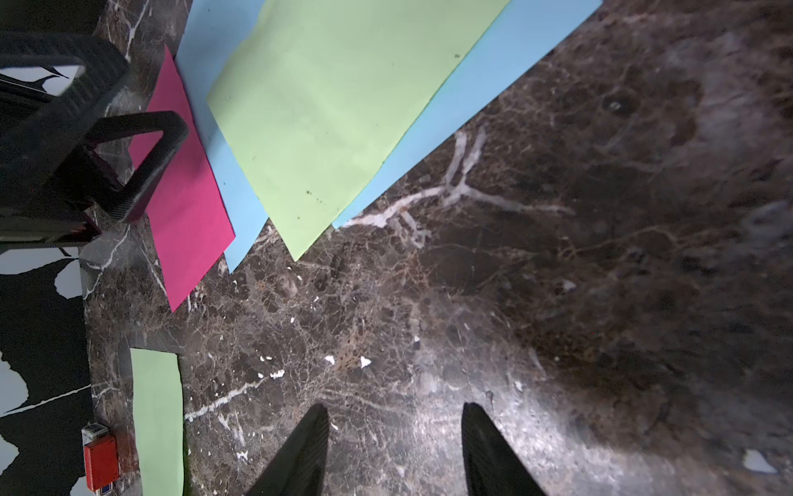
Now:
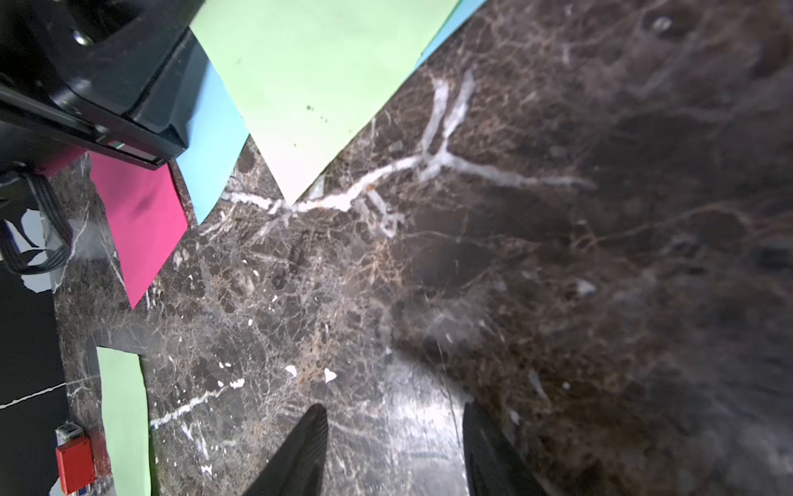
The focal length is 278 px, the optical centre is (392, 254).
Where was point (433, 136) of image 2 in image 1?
[455, 172]
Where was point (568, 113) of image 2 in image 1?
[555, 161]
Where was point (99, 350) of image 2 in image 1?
[133, 351]
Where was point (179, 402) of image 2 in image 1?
[216, 395]
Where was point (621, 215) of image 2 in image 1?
[592, 233]
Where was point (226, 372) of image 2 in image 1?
[266, 364]
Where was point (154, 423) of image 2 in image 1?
[189, 416]
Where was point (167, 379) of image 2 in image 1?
[206, 374]
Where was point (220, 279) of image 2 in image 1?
[265, 283]
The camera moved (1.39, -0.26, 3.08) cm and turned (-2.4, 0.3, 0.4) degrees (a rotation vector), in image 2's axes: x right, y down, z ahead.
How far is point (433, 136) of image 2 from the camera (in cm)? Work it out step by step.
Same point in image 1: (455, 172)
Lens distortion: small
Corrected for the turn = (455, 172) rotated by (2.4, -0.3, -0.4) degrees = (454, 159)
Parallax in y = 159 - 136 = 23 px
Pixels from centre = 159 - 254 = -95 px
Depth = (focal length * move down - pixels from centre * move ahead) / parallax = (278 * (-0.26) - (-95) * 3.08) / 23 = (-72.28 - (-292.6)) / 23 = 220.32 / 23 = 9.6 cm
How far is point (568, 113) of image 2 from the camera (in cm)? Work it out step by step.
Same point in image 1: (555, 161)
Lens distortion: small, but non-square pixels can throw off triangulation
Depth: about 7.8 cm
